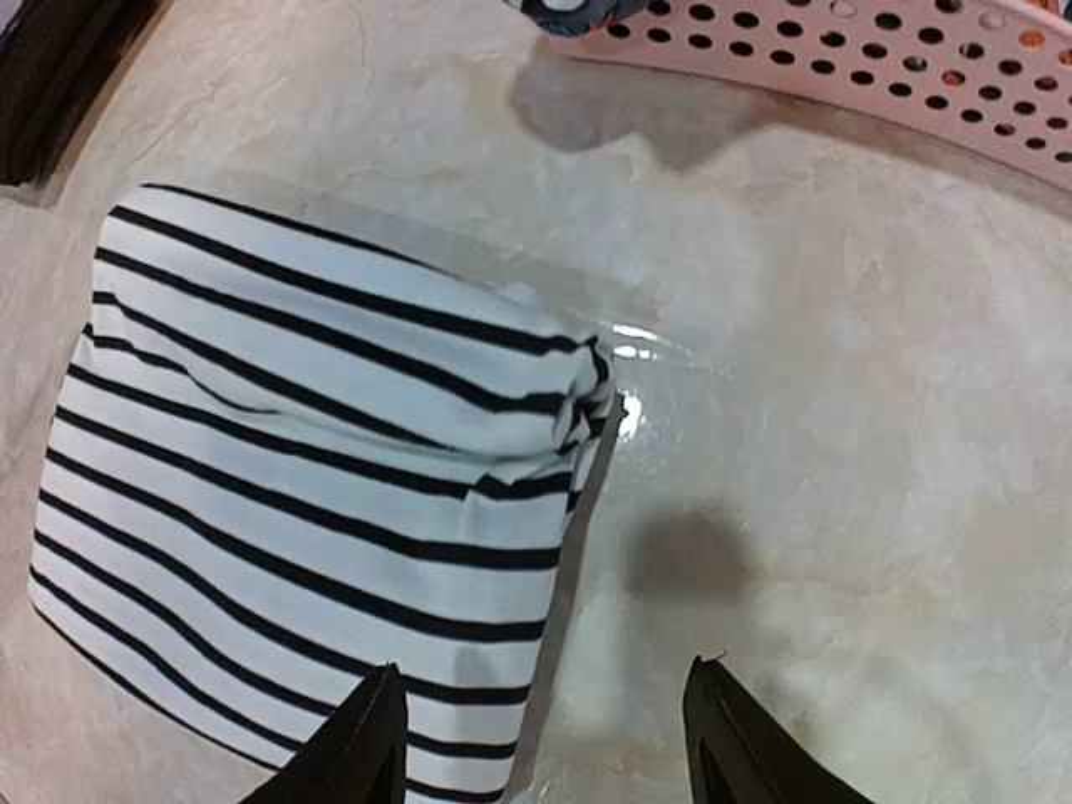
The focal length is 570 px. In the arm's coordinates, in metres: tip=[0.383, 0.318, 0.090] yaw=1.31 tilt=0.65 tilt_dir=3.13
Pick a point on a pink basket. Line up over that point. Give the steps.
Pink basket: at (974, 74)
Going straight down, the gripper lands at: (590, 615)
Error right in the picture ~ 0.141 m
Error up in the picture ~ 0.160 m
Picture right, in the arm's axes = (cos(yaw), sin(yaw)) = (cos(1.31), sin(1.31)) = (0.258, 0.966)
Picture up, in the arm's axes = (-sin(yaw), cos(yaw)) = (-0.966, 0.258)
Move = error right * picture right + error up * picture up = 0.141 * (0.258, 0.966) + 0.160 * (-0.966, 0.258) = (-0.118, 0.177) m
Goal = tip + move = (0.383, 0.318) + (-0.118, 0.177) = (0.265, 0.495) m
Distance to move = sqrt((-0.118)**2 + 0.177**2) = 0.213 m
Lined up already (within 0.02 m)? 0.213 >= 0.02, so no
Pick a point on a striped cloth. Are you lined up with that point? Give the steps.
Striped cloth: at (322, 444)
Going straight down, the gripper lands at: (590, 615)
Error right in the picture ~ -0.074 m
Error up in the picture ~ 0.054 m
Picture right, in the arm's axes = (cos(yaw), sin(yaw)) = (cos(1.31), sin(1.31)) = (0.258, 0.966)
Picture up, in the arm's axes = (-sin(yaw), cos(yaw)) = (-0.966, 0.258)
Move = error right * picture right + error up * picture up = -0.074 * (0.258, 0.966) + 0.054 * (-0.966, 0.258) = (-0.071, -0.058) m
Goal = tip + move = (0.383, 0.318) + (-0.071, -0.058) = (0.312, 0.260) m
Distance to move = sqrt((-0.071)**2 + (-0.058)**2) = 0.092 m
Lined up (within 0.02 m)? 0.092 >= 0.02, so no
